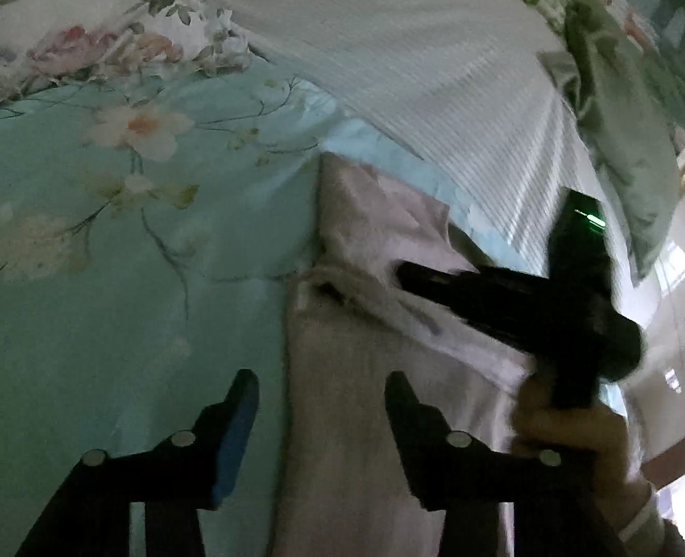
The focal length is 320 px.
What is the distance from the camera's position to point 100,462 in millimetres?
55

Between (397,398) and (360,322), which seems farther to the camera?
(360,322)

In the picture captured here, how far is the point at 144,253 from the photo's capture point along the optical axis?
0.557 ft

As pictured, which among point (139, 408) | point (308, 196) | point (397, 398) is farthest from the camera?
point (308, 196)

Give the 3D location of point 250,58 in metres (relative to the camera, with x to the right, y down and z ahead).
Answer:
(-0.132, -0.336, 0.390)

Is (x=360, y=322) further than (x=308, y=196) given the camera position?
No

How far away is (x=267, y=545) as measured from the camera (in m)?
0.113

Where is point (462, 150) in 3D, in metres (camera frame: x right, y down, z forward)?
(0.205, -0.216, 0.485)

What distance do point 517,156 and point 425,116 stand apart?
0.176 metres

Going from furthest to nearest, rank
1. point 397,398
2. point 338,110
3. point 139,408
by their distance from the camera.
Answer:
point 338,110 → point 139,408 → point 397,398

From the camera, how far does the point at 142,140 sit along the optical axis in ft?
0.721

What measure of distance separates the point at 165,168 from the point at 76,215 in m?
0.088

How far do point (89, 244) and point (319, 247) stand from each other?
178 mm

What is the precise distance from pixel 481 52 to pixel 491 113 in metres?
0.106

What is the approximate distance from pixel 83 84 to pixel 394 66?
425 mm

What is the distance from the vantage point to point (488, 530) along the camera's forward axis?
0.047m

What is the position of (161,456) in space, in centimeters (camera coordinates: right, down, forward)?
(-4.6, 4.5, 6.3)

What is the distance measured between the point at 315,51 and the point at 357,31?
75 millimetres

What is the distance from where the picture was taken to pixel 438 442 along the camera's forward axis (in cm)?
7.5

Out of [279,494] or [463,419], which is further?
[463,419]

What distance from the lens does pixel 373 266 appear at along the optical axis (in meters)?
0.254

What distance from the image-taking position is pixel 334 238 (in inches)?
10.16

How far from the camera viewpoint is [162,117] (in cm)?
24.8
